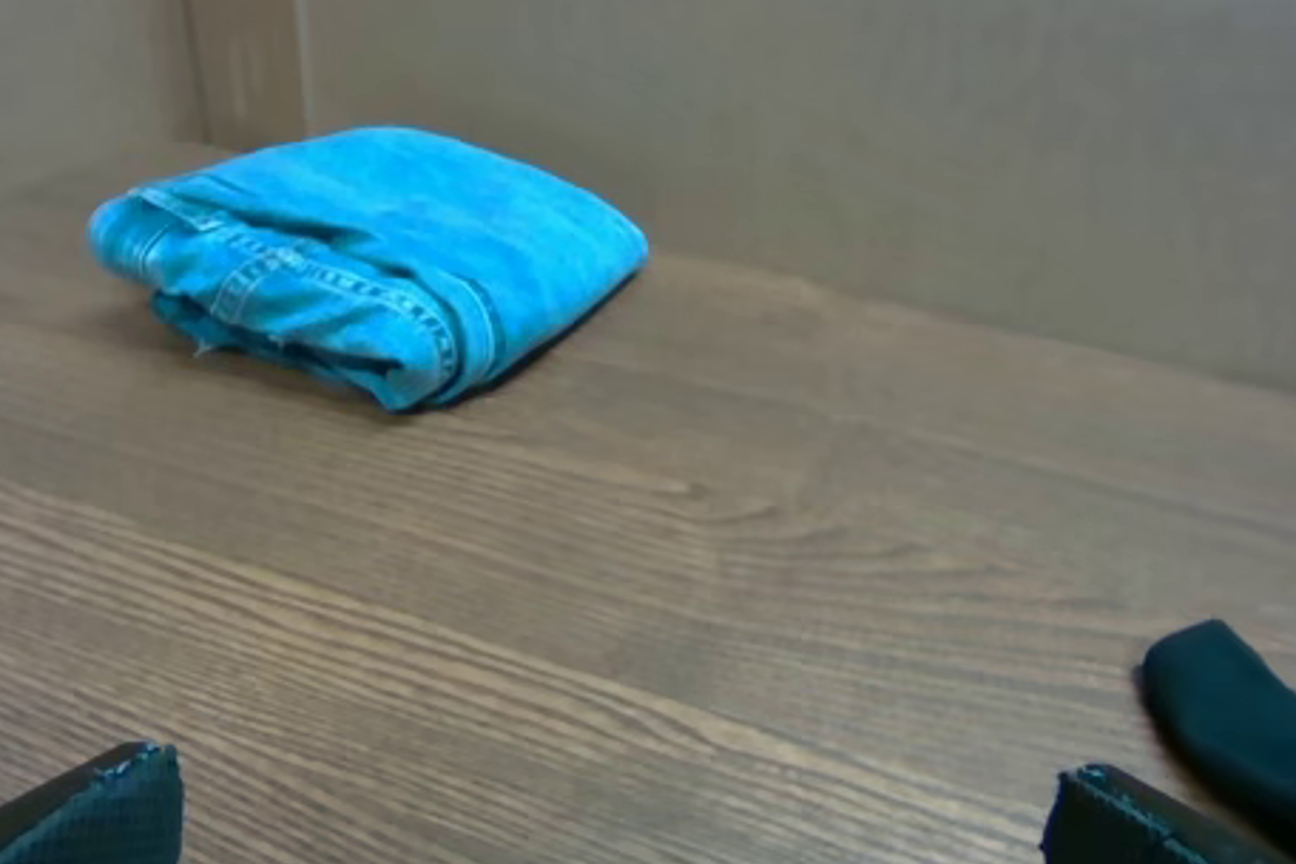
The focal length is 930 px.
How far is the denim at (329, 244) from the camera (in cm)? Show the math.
True size ~ 21.7 cm
Endpoints: (144, 185), (574, 323)
Size in the image = sqrt((574 - 144)**2 + (323 - 185)**2) = 452 px
Depth = focal length * true size / size in the image = 930 * 21.7 / 452 = 44.6 cm
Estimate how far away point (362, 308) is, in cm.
40.2
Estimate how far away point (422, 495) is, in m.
0.39
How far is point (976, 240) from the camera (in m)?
0.56
